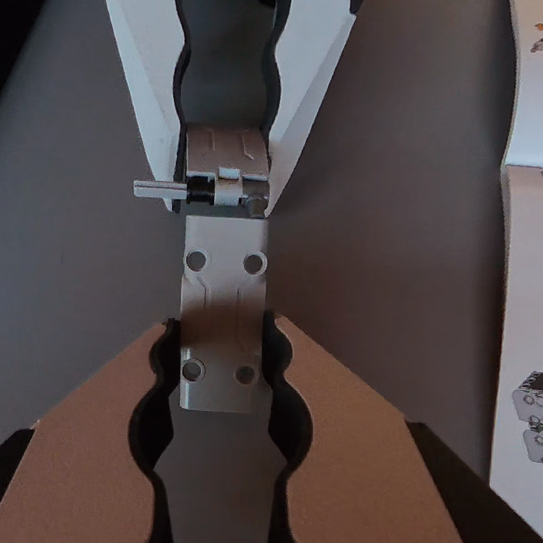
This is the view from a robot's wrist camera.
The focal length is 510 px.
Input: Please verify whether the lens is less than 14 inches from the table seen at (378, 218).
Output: yes
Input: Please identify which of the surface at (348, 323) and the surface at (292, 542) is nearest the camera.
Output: surface at (292, 542)
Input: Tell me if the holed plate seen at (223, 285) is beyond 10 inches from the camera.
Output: no
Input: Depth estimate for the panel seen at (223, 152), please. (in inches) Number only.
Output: 6.4
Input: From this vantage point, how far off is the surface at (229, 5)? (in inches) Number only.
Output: 9.9
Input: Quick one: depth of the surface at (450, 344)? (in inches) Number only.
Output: 6.7
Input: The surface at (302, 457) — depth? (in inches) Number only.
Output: 3.4
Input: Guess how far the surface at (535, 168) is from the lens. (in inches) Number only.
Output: 7.8
